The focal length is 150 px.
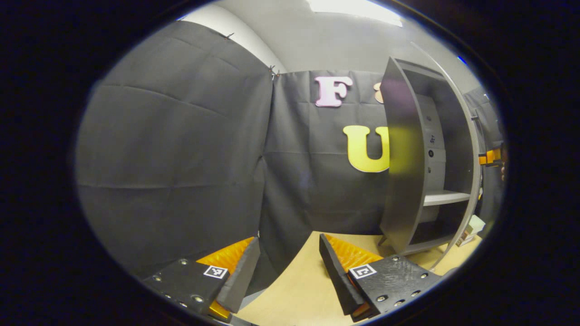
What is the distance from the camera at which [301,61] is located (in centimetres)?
232.0

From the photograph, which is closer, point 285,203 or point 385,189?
point 385,189

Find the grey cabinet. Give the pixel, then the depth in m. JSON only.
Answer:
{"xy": [401, 181], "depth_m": 0.463}

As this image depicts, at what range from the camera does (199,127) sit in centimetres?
57.5

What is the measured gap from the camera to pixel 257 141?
3.181ft

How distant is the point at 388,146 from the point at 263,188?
913mm

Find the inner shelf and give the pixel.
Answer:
(446,197)

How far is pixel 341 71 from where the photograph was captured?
981mm

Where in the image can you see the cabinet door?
(474,136)

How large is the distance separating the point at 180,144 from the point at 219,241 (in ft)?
1.96

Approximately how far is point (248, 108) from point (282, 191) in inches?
27.35

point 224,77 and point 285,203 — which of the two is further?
point 285,203

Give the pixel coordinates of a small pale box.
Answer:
(474,224)

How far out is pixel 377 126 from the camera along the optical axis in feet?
2.70

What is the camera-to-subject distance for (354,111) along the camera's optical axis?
0.90 meters

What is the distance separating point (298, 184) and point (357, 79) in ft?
3.59

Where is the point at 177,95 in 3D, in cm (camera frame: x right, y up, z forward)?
(-49.8, 35.6, 43.3)

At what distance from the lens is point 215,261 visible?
8.3cm

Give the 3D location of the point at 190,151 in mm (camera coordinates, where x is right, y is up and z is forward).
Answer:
(-438, 66, 538)

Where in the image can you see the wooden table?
(294, 290)

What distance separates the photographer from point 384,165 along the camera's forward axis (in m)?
0.76
